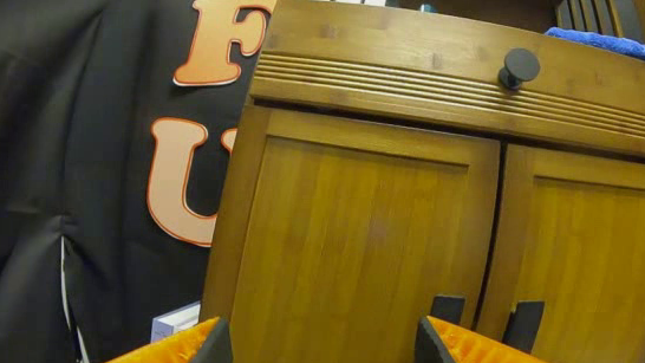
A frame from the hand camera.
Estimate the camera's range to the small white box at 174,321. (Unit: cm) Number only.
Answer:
52.5
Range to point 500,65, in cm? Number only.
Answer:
37.7
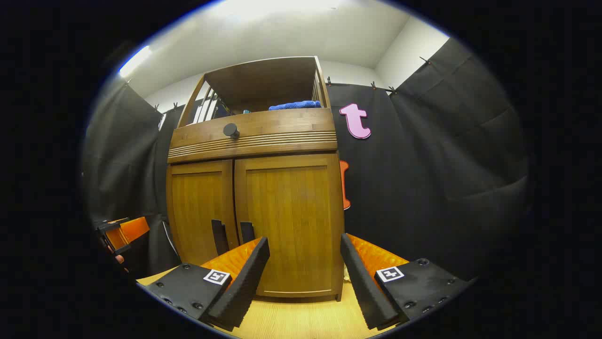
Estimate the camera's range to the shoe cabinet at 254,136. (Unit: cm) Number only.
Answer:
41.4
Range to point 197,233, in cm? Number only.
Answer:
36.9
